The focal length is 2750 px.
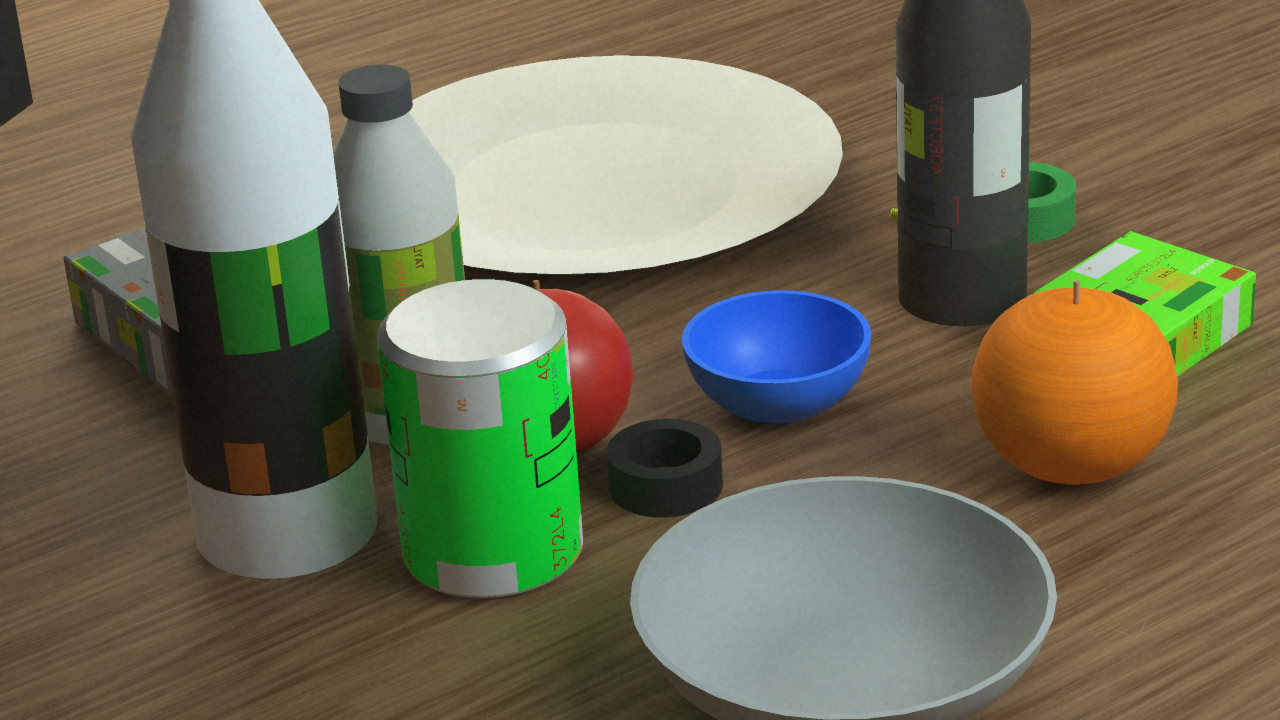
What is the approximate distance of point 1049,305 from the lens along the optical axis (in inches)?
44.23

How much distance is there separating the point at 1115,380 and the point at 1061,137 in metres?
0.360

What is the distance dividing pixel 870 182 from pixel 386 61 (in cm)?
32.3

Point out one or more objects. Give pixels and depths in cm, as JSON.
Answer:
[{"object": "bowl", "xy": [777, 353], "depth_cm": 123.8}]

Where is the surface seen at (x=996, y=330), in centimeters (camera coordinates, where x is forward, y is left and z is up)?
(113.1, -14.7, 1.2)

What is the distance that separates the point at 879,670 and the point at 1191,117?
1.709 ft

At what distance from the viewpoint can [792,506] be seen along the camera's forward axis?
1085mm

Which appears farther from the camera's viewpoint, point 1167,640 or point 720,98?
point 720,98

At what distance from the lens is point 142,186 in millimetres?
1053

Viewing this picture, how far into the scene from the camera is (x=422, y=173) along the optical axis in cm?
115.5

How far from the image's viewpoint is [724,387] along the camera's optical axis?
1.177 metres

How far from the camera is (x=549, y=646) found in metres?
1.067

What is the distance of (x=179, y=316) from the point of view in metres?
1.069

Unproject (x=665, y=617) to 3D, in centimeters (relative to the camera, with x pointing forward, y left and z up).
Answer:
(104.0, -1.0, -9.7)

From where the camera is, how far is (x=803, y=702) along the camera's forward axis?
1.021 metres

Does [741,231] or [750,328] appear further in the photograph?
[741,231]

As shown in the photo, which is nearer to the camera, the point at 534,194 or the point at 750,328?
the point at 750,328

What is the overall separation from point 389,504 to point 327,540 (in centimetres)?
5.1
